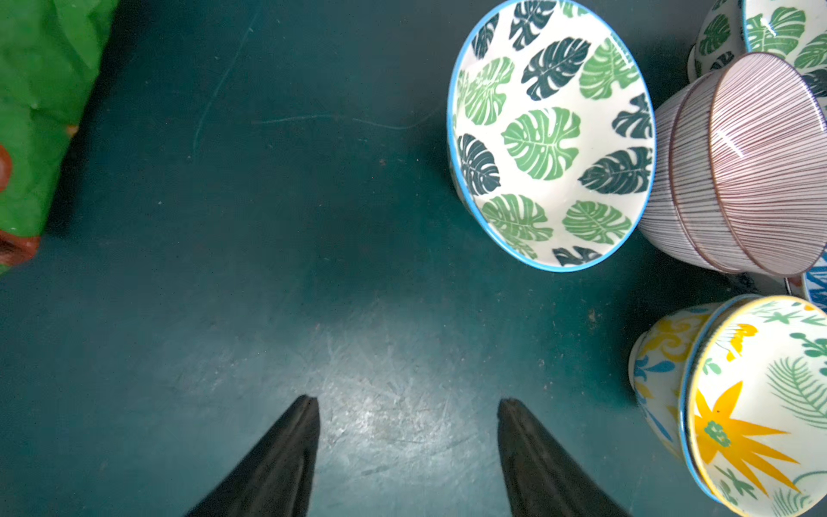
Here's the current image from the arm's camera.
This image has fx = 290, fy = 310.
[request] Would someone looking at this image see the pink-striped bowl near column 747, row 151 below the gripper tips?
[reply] No.
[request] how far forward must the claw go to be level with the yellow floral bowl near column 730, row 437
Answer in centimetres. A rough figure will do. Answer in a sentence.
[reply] Along the gripper's pointing direction, the yellow floral bowl near column 730, row 437 lies ahead of the fingertips by 6 centimetres.
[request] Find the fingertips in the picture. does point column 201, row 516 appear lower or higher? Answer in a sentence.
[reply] Point column 201, row 516 is lower in the picture.
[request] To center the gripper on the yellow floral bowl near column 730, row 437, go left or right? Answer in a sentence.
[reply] The side of the gripper that the yellow floral bowl near column 730, row 437 is on is the right.
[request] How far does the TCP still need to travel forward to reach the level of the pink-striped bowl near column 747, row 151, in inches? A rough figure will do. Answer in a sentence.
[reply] In the pointing direction, the distance still to close between the jaws and the pink-striped bowl near column 747, row 151 is 5 inches.
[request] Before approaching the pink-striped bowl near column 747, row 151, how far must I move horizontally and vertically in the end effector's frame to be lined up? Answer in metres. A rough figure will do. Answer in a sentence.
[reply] In gripper coordinates, pointing the fingers straight at the pink-striped bowl near column 747, row 151 calls for a shift of 0.22 metres right and 0.06 metres up.
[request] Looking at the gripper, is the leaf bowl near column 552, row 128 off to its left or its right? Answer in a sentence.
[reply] The leaf bowl near column 552, row 128 is positioned to the gripper's right.
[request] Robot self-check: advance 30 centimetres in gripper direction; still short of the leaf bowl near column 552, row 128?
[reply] No
